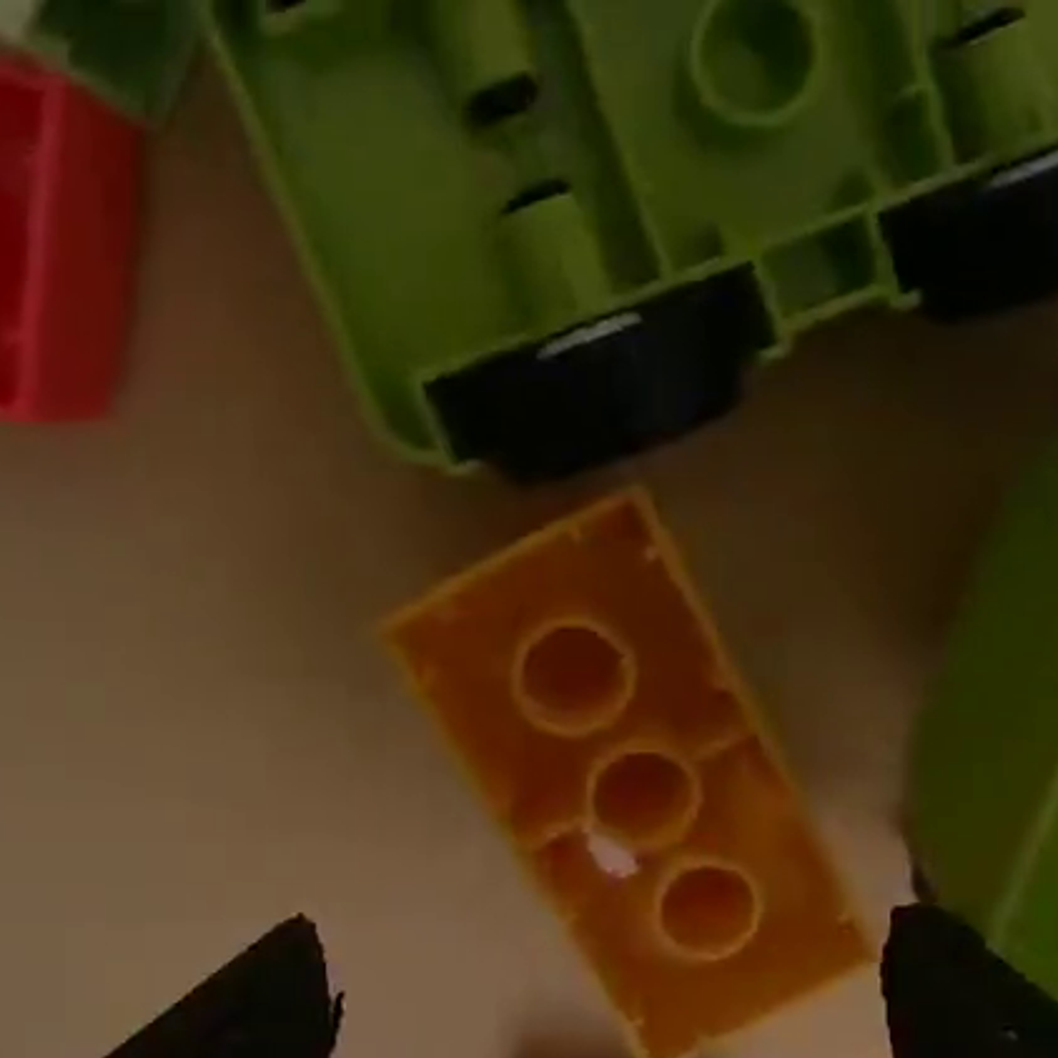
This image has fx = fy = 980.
Estimate the orange block near x=645, y=866's real width, not how big it looks in the image.
A) 3 cm
B) 7 cm
C) 2 cm
D) 5 cm

A)

